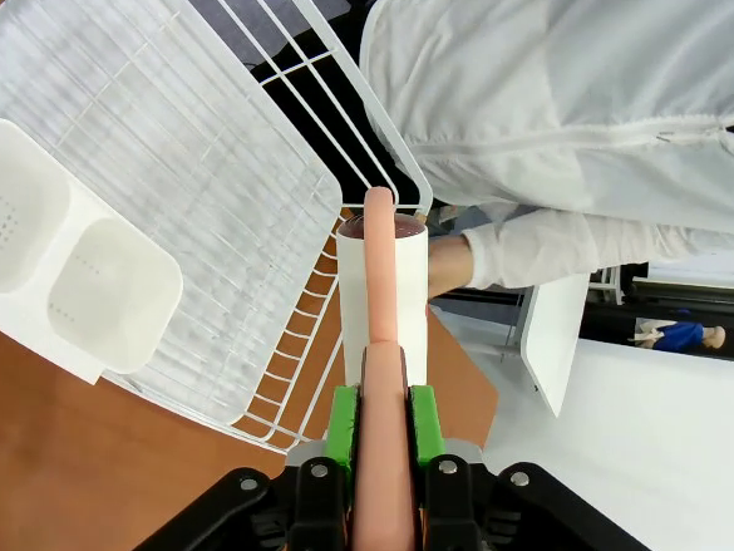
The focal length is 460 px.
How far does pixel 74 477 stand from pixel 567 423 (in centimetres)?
155.2

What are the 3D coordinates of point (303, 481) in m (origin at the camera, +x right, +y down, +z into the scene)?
(-0.015, 0.048, 0.098)

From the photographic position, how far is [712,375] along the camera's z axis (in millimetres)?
1289

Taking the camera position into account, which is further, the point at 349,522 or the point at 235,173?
the point at 235,173

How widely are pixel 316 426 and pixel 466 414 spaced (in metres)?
0.457

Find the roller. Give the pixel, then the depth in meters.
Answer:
(380, 279), 0.163 meters

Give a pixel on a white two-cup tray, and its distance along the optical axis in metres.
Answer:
(53,261), 0.189 metres

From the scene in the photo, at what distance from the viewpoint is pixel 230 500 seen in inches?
3.50

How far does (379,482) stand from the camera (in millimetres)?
108

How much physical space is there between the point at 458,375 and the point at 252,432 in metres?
0.497

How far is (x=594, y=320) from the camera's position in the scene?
90.61 inches

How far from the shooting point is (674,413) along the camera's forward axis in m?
1.294

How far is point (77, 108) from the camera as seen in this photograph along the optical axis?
305 mm

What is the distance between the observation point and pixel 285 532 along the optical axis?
0.097 meters

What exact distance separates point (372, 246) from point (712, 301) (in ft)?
17.339

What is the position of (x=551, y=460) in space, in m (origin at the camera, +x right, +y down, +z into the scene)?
(0.647, 0.645, 1.417)

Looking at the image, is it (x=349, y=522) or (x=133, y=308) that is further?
(x=133, y=308)

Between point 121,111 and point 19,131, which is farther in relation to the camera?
point 121,111

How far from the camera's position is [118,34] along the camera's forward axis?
0.322 meters
